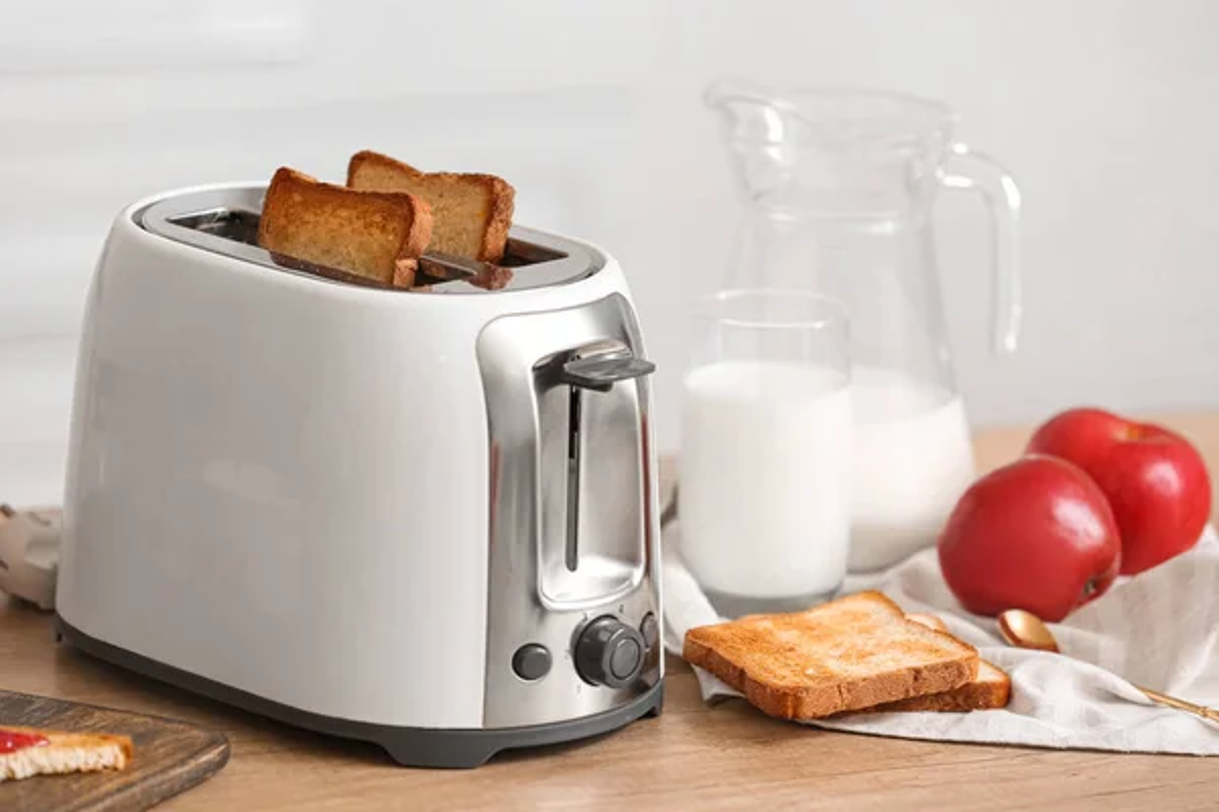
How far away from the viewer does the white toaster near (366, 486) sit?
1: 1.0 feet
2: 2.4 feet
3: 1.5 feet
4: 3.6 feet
4
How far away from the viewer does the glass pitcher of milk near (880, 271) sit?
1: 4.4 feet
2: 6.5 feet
1
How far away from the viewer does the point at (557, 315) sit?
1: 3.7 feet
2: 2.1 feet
1
